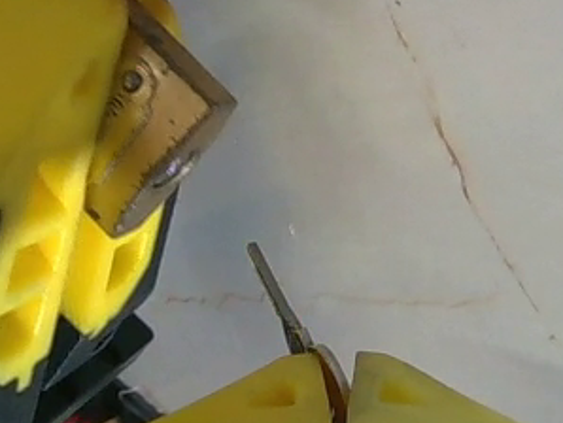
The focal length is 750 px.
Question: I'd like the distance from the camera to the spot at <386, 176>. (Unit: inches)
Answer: approx. 4.9 inches

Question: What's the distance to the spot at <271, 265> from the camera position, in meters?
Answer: approx. 0.180 meters

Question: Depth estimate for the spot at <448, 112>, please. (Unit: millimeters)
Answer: approx. 105 millimeters

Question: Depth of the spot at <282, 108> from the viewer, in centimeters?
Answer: approx. 14.6 centimeters

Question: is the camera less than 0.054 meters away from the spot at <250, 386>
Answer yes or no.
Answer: no

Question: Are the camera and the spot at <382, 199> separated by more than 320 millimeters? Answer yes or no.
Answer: no

